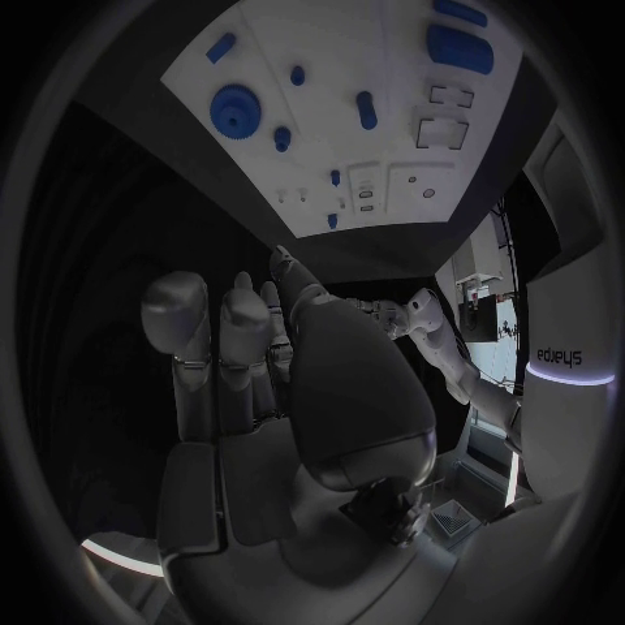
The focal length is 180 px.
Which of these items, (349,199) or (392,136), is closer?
(392,136)

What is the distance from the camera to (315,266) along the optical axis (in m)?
0.63

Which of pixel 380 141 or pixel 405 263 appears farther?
pixel 405 263

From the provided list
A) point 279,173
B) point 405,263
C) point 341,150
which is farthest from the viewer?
point 405,263

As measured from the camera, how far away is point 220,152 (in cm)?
19.8

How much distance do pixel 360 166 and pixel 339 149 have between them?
41mm

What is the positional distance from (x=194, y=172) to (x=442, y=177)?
1.345ft

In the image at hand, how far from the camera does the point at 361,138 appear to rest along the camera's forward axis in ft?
0.60

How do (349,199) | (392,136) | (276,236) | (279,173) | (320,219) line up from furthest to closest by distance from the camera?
(276,236) > (320,219) > (349,199) > (279,173) > (392,136)

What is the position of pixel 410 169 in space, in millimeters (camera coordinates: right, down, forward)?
(158, -175, 208)

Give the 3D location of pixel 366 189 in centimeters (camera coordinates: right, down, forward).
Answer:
(10.0, -16.8, 26.3)

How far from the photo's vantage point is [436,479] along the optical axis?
1.92 m

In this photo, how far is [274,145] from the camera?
0.20 meters

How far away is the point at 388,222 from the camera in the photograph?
1.158 ft

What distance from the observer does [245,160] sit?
0.22 m

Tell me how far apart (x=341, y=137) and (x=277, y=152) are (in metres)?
0.09

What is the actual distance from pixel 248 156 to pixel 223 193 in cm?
9.8

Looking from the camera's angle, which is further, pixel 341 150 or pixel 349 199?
pixel 349 199

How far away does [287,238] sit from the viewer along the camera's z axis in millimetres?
450

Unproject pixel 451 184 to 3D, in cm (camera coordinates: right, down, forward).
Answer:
(24.6, -17.6, 21.0)

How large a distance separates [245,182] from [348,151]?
17.4 cm

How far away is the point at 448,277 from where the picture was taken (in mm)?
1368

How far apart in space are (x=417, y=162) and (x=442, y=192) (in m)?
0.08
